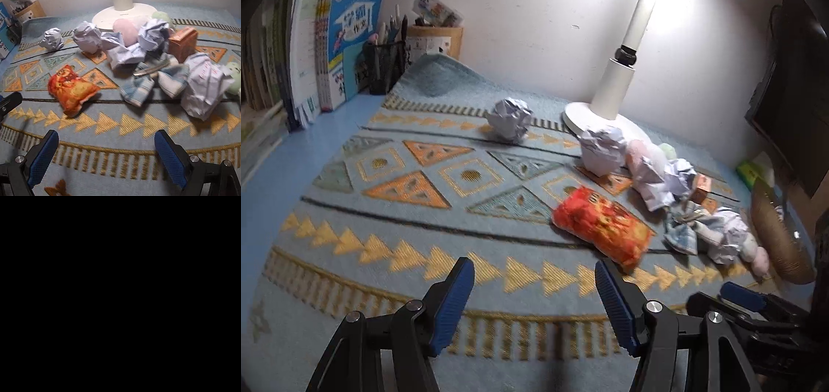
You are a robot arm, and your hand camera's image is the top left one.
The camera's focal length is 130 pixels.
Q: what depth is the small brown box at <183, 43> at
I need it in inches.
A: 5.7 inches
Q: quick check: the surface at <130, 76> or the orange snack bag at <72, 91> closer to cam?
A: The orange snack bag at <72, 91>
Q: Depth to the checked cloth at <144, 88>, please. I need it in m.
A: 0.141 meters
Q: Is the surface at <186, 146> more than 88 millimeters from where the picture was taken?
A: Yep
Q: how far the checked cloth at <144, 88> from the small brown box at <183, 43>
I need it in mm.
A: 80 millimeters
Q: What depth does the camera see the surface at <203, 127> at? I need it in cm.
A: 12.4 centimeters
